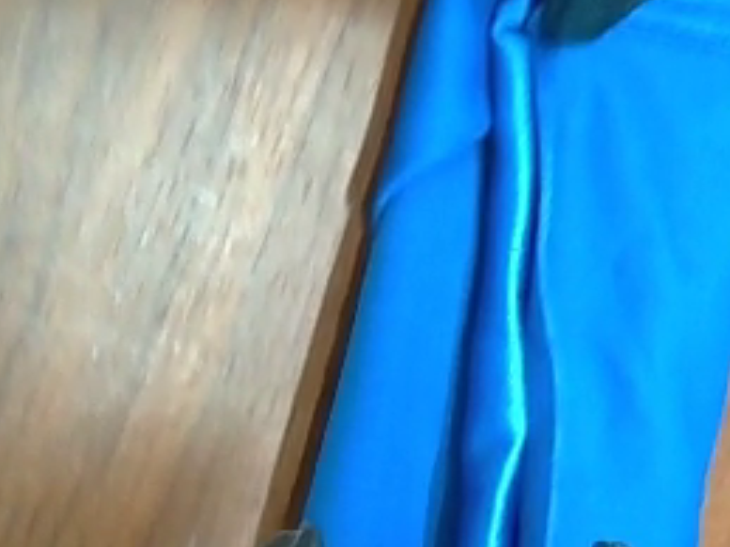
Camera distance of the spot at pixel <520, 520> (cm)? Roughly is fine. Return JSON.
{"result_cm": 20}

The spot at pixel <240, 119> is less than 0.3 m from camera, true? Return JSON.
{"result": true}

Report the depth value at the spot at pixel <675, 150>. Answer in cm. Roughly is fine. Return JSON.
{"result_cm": 22}

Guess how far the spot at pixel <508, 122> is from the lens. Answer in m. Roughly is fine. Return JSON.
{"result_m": 0.21}

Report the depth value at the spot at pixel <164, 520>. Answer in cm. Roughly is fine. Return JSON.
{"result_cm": 19}

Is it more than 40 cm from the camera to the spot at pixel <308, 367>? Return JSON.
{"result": false}

